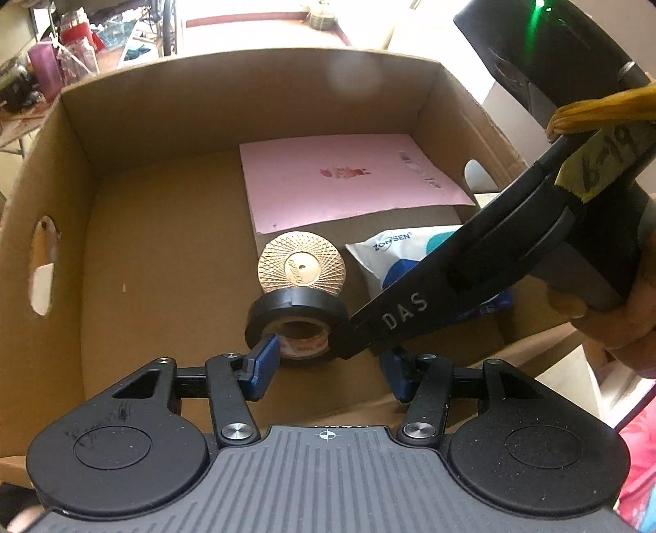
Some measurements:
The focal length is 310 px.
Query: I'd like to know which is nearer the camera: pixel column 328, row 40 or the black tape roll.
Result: The black tape roll.
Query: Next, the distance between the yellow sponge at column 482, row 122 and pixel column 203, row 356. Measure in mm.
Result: I don't see a yellow sponge.
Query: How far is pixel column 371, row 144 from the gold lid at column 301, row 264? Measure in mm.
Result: ~170 mm.
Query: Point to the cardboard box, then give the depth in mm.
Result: column 245, row 85, 214 mm
